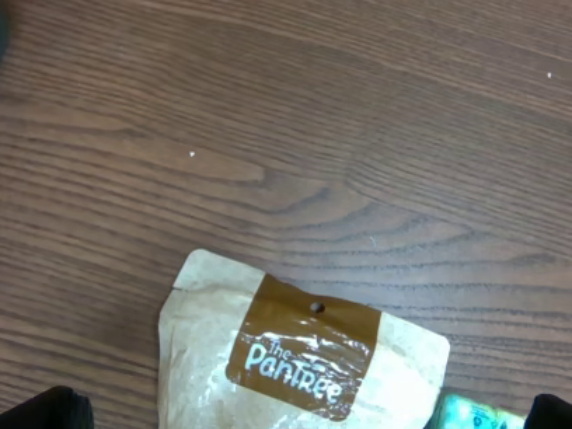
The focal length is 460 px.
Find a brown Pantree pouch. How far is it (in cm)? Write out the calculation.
Position in the image: (300, 376)
Edges: (159, 376), (430, 417)
Size in the image = √((430 - 159)² + (417 - 376)²) = 274 px
Physical size ≈ 14.2 cm
Distance from the camera = focal length × physical size / size in the image = 460 × 14.2 / 274 = 23.8 cm
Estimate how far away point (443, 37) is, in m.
0.299
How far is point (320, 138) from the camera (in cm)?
27.9
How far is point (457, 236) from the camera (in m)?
0.278
